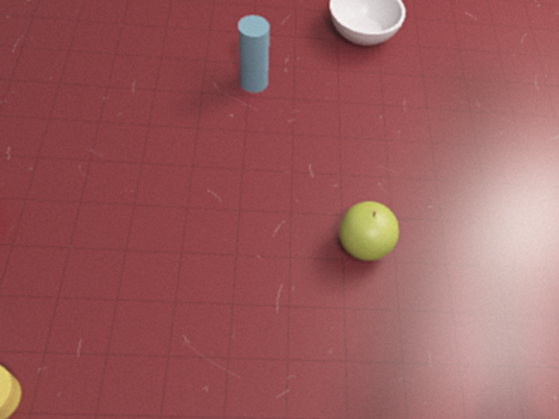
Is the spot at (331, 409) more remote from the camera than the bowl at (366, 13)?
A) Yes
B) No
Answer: B
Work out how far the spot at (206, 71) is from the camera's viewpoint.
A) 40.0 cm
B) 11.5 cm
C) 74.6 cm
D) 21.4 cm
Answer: C
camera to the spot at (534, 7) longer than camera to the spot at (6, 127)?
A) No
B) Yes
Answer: B
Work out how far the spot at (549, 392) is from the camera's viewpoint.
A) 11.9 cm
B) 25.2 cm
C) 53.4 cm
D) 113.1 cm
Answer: C
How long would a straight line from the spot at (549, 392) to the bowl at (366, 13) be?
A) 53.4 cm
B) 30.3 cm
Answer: A
